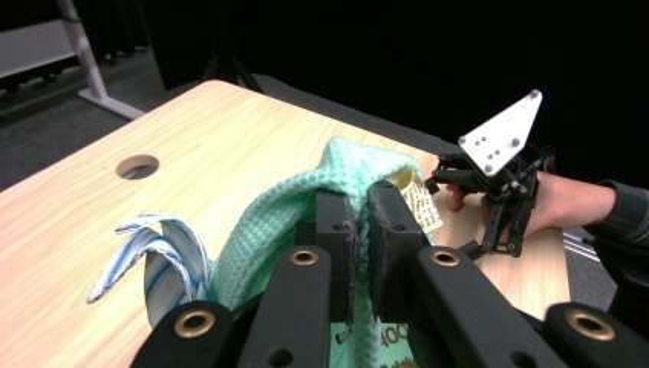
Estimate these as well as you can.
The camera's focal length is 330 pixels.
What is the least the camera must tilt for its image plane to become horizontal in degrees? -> 48
